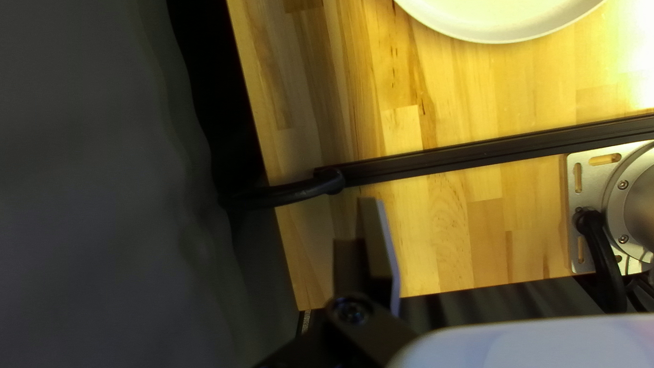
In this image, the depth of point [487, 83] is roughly 46.6 cm.
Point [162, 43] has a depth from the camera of 54.8 cm.
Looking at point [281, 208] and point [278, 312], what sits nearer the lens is point [281, 208].
